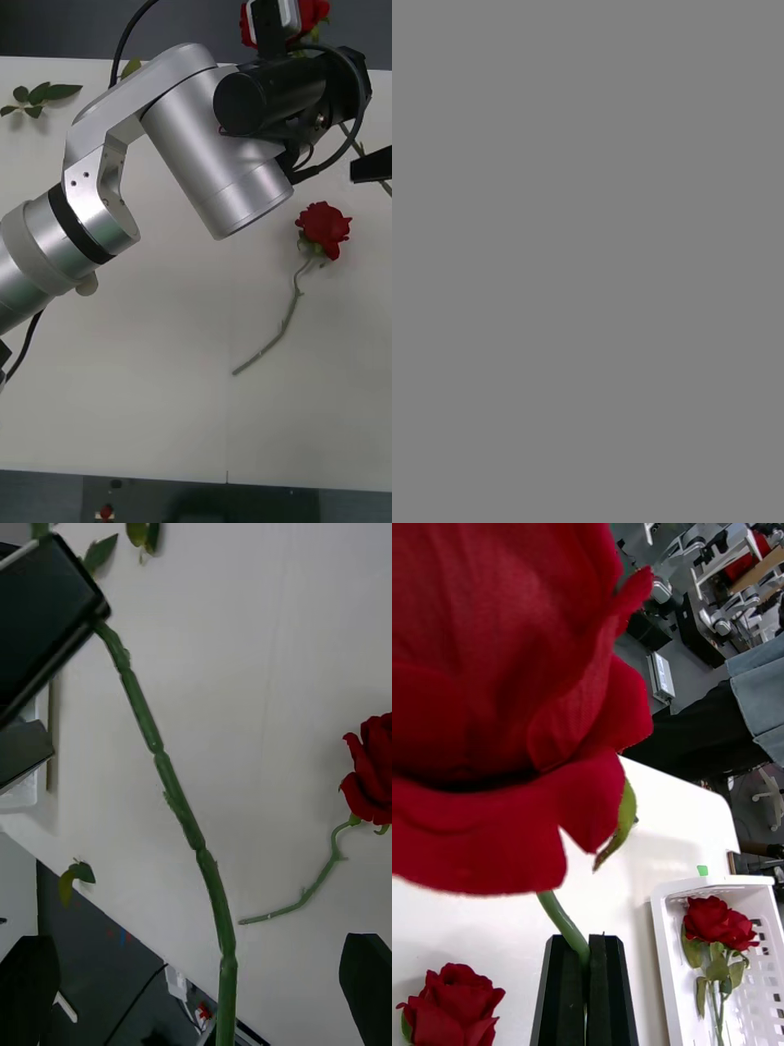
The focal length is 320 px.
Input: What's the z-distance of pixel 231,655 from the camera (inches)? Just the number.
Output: 14.9
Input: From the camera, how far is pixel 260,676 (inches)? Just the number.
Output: 14.0
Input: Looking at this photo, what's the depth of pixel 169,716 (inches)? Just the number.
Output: 18.0
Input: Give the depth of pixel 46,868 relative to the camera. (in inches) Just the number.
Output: 101.2
